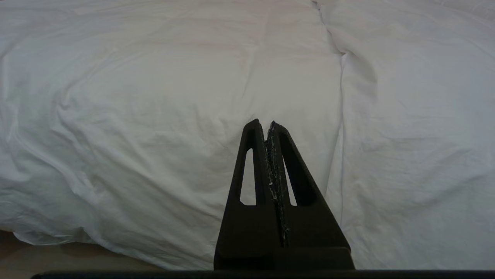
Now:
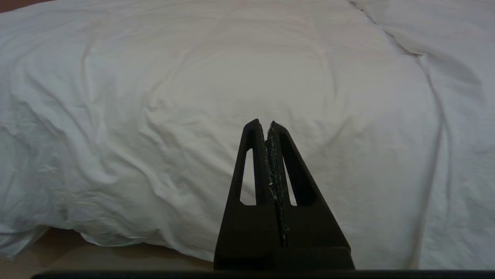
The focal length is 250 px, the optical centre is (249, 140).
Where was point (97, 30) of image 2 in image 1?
[33, 28]
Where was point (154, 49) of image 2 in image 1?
[81, 47]
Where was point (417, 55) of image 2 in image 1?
[343, 54]
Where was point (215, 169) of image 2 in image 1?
[124, 166]
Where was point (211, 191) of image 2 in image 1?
[122, 188]
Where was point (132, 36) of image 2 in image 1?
[66, 35]
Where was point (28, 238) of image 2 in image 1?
out of view
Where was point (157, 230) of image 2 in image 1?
[81, 228]
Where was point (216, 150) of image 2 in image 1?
[124, 148]
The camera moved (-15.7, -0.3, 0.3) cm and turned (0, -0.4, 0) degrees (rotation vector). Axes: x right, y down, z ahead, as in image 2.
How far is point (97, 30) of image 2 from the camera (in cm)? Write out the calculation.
In image 1: (33, 28)
Lens distortion: small
Corrected for the turn = (33, 28) rotated by (0, 0.4, 0) degrees = (36, 29)
Shift in x = 36 - 97 = -61 px
Pixels from centre = 36 - 249 = -213 px
Depth = (focal length × move right - pixels from centre × move ahead) / shift = (250 × (-15.7) - (-213) × 0.3) / (-61) = (-3925 - (-63.9)) / (-61) = -3861.1 / (-61) = 63.3 cm
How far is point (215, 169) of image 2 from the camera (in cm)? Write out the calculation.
In image 1: (124, 166)
Lens distortion: small
Corrected for the turn = (124, 166) rotated by (0, 0.4, 0) degrees = (126, 166)
Shift in x = 126 - 215 = -89 px
Pixels from centre = 126 - 249 = -123 px
Depth = (focal length × move right - pixels from centre × move ahead) / shift = (250 × (-15.7) - (-123) × 0.3) / (-89) = (-3925 - (-36.9)) / (-89) = -3888.1 / (-89) = 43.7 cm
